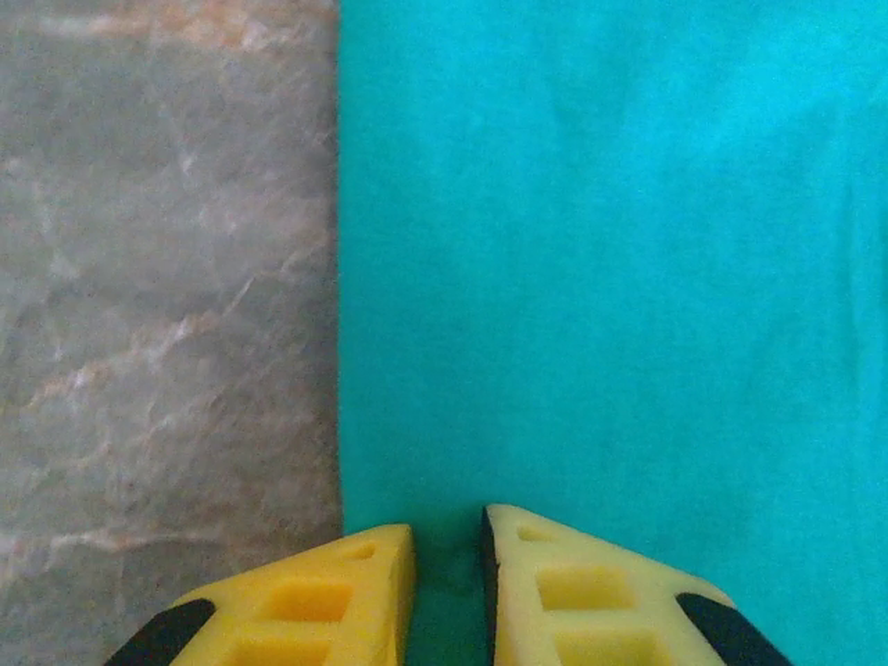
For the fingertips to be even with the teal cloth at (615,207), the arm must advance 3.3 centimetres.
Aiming the tool tip at the teal cloth at (615,207) without moving forward requires 3.1 centimetres to the right and 4.9 centimetres up.
